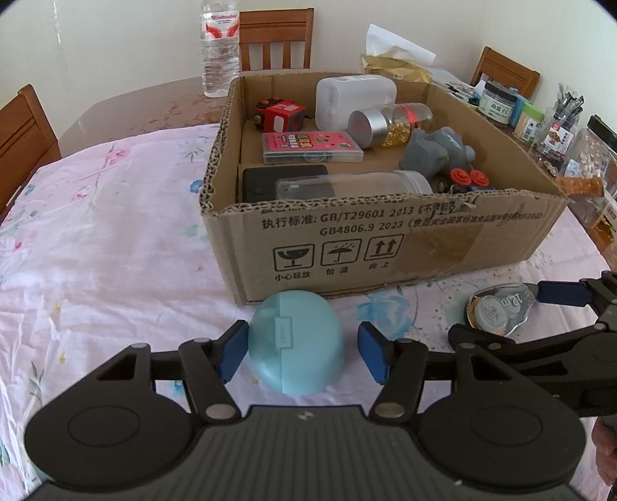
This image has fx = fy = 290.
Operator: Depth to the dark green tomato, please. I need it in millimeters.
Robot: not in view
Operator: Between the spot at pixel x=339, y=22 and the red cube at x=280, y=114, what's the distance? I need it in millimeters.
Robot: 1089 mm
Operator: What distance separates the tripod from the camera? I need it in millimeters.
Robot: can't see any tripod
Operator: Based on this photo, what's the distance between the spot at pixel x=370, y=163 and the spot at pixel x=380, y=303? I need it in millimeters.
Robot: 138 mm
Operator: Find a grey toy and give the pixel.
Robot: x=436, y=152
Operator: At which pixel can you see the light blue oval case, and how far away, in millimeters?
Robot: x=296, y=341, 134 mm
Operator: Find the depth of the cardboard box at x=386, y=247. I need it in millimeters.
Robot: 148 mm
